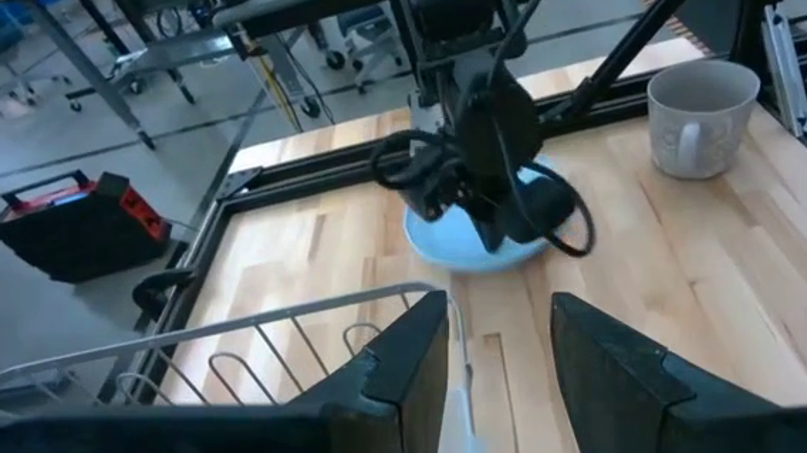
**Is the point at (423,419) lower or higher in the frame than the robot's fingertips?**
Lower

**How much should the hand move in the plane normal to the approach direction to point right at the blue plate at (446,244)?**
2.4 cm left, 13.2 cm down

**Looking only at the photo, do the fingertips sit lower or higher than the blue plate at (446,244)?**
Lower

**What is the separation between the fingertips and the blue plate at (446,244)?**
Around 39.6 cm

